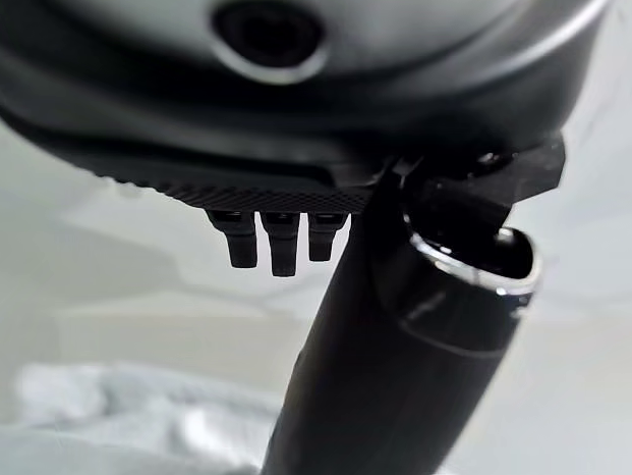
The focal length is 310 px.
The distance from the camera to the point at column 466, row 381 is 7.0 centimetres.
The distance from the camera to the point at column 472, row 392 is 7.4 centimetres.
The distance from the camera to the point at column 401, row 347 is 6.8 centimetres.
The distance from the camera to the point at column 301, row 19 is 4.6 centimetres.
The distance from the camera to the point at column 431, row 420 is 7.6 centimetres.
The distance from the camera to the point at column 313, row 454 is 9.3 centimetres.
